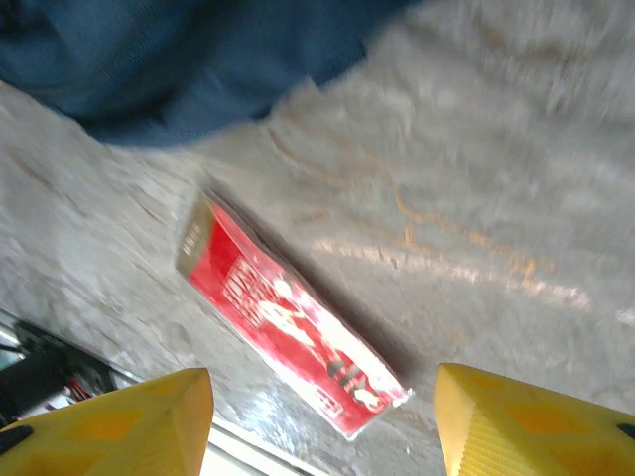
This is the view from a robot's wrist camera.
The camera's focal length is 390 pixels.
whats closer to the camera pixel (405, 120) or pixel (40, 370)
pixel (405, 120)
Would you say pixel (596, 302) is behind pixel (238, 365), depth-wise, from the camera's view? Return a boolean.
false
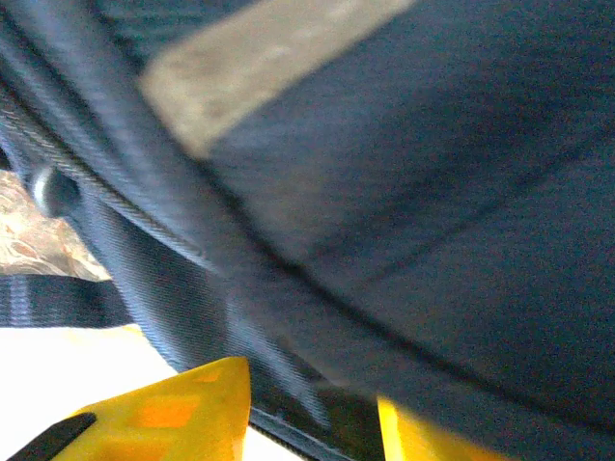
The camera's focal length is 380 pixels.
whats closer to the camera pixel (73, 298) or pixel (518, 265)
pixel (518, 265)
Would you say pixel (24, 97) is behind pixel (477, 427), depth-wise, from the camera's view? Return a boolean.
true
